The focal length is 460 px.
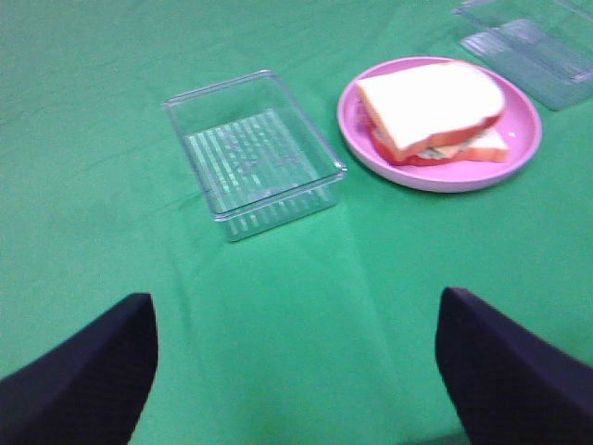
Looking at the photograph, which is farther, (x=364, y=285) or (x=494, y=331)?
(x=364, y=285)

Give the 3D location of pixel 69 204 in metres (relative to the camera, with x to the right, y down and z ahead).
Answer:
(-0.236, 0.002, 0.483)

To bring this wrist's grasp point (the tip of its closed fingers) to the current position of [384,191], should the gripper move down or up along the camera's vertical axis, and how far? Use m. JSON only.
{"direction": "up", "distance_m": 0.043}

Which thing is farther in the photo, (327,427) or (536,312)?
(536,312)

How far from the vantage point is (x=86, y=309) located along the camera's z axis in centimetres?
40.2

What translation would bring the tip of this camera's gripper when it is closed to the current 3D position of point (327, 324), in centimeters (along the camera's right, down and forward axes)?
(2.8, 7.1, 26.1)

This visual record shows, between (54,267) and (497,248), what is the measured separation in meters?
0.412

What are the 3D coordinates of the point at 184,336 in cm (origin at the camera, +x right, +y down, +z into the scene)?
(-9.1, 11.2, 38.1)

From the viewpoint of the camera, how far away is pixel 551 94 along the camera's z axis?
53.9 cm

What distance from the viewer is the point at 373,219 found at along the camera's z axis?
0.451 metres

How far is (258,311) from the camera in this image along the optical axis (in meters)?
0.392

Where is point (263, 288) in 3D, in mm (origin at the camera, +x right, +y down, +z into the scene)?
(-27, 77, 407)

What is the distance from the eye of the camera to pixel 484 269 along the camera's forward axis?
0.410 metres

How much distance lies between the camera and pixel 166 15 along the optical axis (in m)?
0.740

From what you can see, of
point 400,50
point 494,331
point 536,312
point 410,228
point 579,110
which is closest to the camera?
point 494,331

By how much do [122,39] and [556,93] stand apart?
0.597 meters

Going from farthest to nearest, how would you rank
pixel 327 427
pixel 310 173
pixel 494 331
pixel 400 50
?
1. pixel 400 50
2. pixel 310 173
3. pixel 327 427
4. pixel 494 331

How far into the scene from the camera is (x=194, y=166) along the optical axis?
0.465m

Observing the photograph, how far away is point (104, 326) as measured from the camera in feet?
0.317

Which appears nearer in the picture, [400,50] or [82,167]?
[82,167]

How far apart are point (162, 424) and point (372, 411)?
0.507 feet

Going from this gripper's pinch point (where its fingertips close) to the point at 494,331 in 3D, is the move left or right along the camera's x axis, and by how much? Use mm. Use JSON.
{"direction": "right", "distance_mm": 41}

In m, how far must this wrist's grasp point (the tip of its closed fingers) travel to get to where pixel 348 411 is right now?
0.253

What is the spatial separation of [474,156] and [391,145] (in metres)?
0.093

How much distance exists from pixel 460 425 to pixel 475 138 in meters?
0.282

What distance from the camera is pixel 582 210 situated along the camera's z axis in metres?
0.447

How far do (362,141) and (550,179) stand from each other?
19.6 cm
